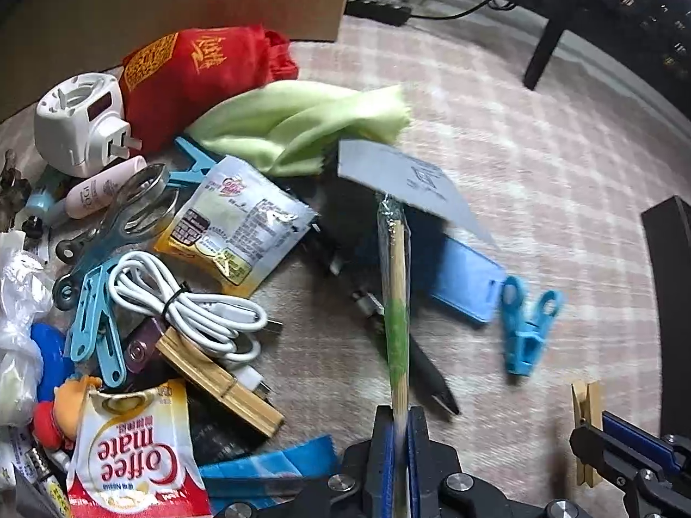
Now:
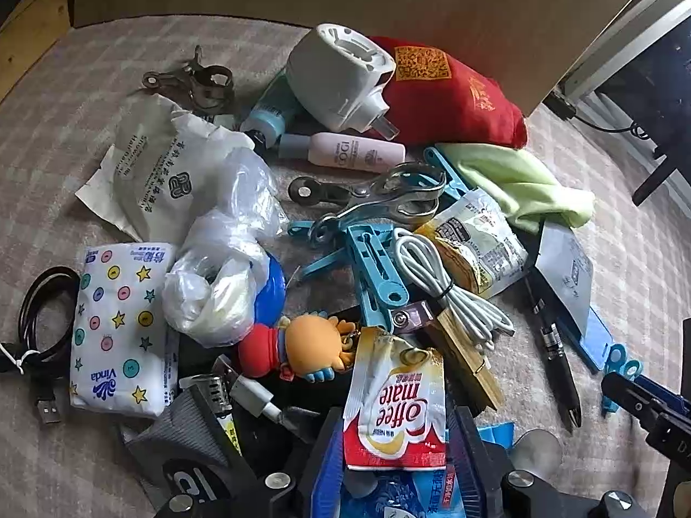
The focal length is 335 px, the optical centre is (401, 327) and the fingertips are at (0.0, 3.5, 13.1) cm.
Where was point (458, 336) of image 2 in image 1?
[187, 358]
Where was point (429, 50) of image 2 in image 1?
[160, 41]
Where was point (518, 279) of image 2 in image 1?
[295, 244]
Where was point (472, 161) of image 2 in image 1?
[219, 128]
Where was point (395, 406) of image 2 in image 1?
[126, 458]
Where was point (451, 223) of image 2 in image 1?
[185, 217]
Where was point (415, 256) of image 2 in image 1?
[134, 279]
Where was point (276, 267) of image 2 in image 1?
[53, 339]
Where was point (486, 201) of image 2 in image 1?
[231, 168]
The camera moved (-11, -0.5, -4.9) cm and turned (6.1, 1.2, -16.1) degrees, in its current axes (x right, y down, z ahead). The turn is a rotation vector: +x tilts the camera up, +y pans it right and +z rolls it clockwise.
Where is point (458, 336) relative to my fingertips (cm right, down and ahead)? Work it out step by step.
Match in image 1: (187, 358)
Lens distortion: too large to triangulate
Depth ~ 15.6 cm
Right of the camera = (x - centre x) * depth / focal length = (458 - 401) * 15.6 / 335 = 2.7 cm
Down from the camera = (y - centre y) * depth / focal length = (336 - 327) * 15.6 / 335 = 0.4 cm
From the fingertips = (right, down, depth) - fingertips = (2.7, 0.4, 15.6) - (0.0, 3.5, 13.1) = (2.7, -3.1, 2.5) cm
Between the fingers? no
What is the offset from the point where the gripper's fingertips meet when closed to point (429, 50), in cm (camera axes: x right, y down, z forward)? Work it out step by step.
Match in image 1: (160, 41)
Lens distortion: too large to triangulate
Depth ~ 16.4 cm
Right of the camera ~ 1.8 cm
Down from the camera ~ -18.2 cm
From the fingertips = (right, down, depth) - fingertips = (1.8, -18.2, 16.4) - (0.0, 3.5, 13.1) = (1.8, -21.7, 3.3) cm
Between the fingers? no
